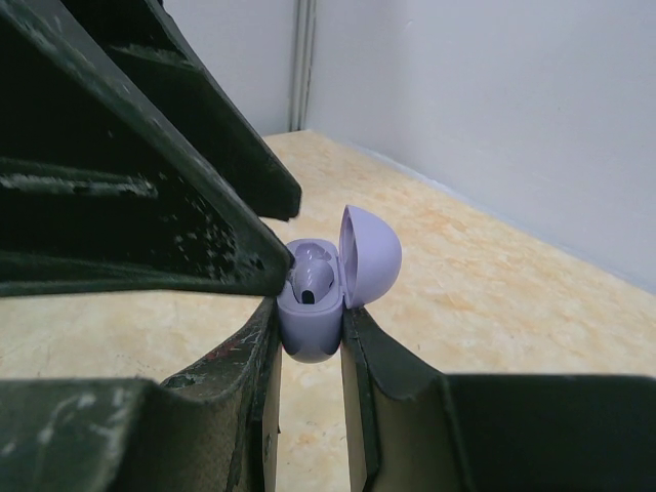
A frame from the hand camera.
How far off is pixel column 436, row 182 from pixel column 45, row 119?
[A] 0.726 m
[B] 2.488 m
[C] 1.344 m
[A] 0.726 m

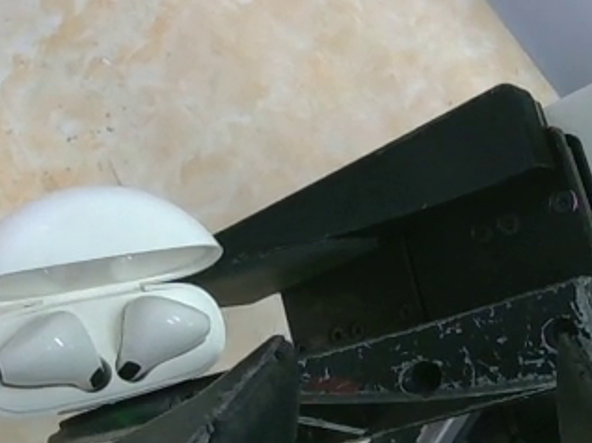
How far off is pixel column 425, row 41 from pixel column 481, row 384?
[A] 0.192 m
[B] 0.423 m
[B] 0.423 m

